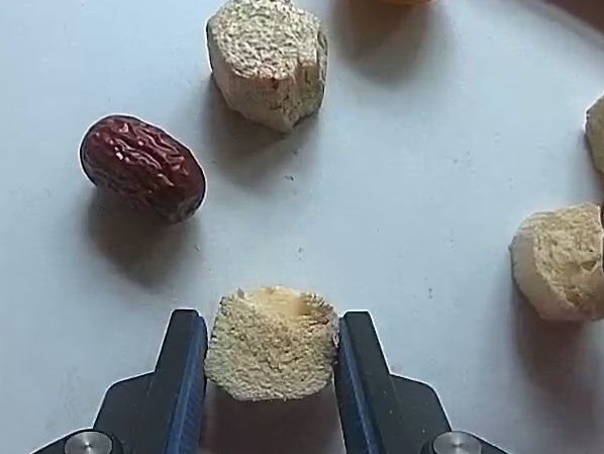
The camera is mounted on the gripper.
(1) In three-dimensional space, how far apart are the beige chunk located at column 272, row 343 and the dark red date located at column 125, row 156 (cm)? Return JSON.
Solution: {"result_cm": 5}
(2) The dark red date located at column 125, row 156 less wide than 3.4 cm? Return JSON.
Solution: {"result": true}
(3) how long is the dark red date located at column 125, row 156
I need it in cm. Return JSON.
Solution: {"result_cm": 3}
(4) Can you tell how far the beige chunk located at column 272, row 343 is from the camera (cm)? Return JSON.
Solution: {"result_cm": 12}
